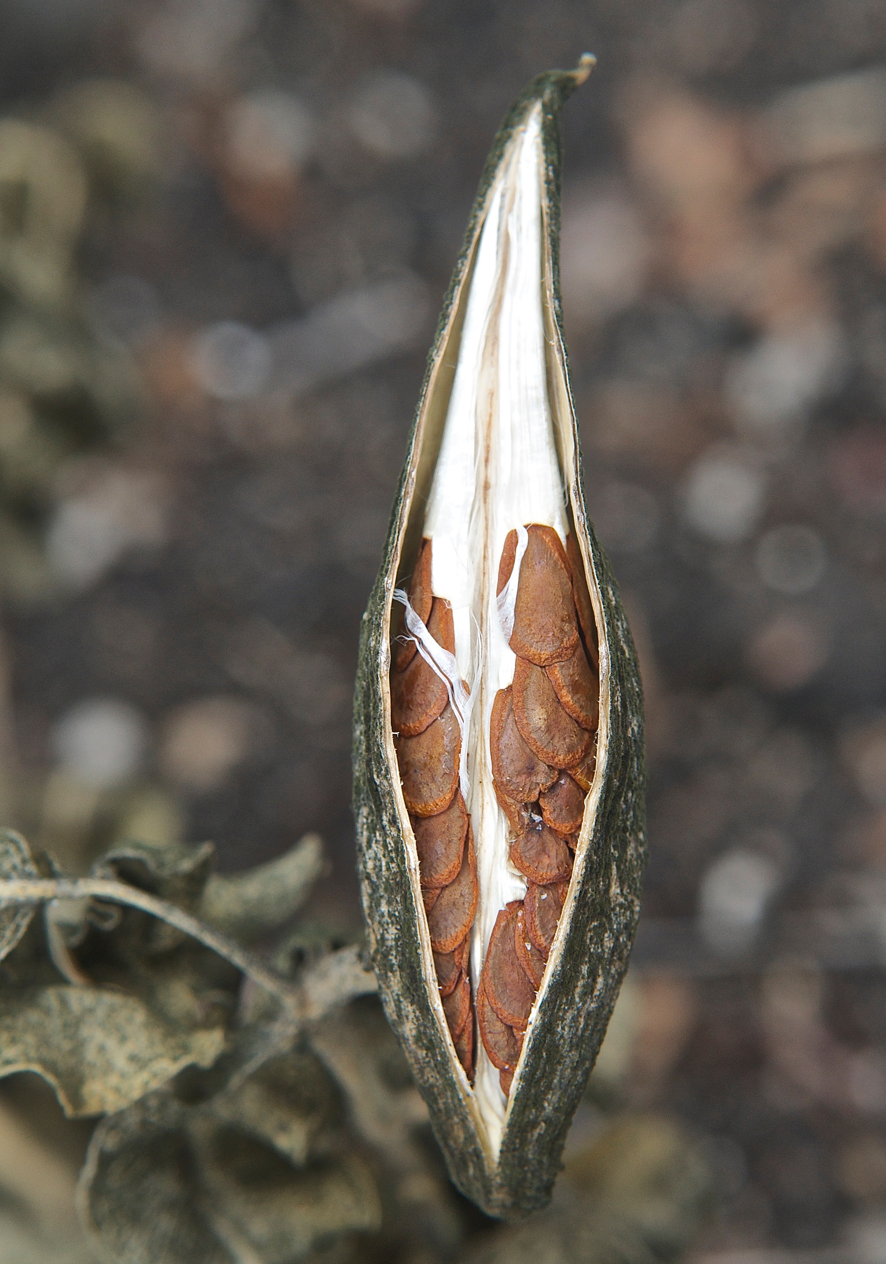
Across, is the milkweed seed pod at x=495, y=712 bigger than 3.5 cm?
no
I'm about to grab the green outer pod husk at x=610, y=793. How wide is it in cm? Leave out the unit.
1.9
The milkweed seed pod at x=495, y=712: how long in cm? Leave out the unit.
7.5
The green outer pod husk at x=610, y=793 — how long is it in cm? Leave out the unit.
7.5
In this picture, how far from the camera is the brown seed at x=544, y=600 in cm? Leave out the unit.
10.2
